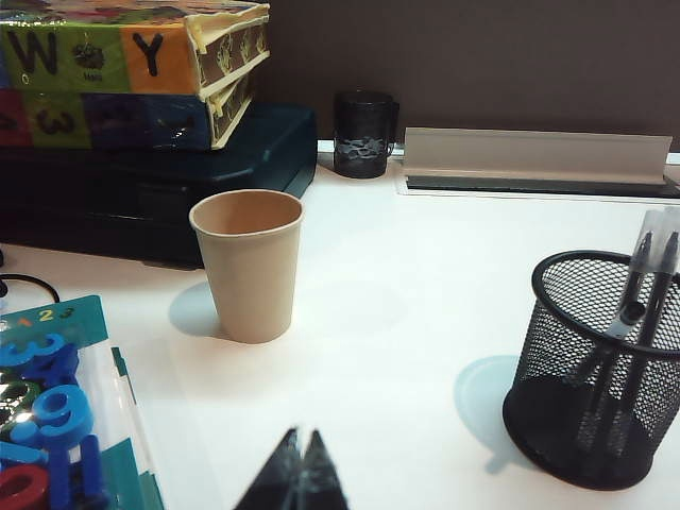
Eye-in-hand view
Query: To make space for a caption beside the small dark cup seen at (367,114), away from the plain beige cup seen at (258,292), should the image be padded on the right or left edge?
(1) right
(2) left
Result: (1) right
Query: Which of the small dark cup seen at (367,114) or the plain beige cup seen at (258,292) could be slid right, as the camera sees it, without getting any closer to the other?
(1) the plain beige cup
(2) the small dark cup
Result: (2) the small dark cup
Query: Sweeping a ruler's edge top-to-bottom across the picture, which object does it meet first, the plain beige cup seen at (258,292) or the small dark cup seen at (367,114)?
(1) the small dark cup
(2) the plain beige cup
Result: (1) the small dark cup
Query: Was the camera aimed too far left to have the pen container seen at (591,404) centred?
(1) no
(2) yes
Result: (2) yes
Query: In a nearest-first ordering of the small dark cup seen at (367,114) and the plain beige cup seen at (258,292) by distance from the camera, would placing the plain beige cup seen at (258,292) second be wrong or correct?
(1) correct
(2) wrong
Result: (2) wrong
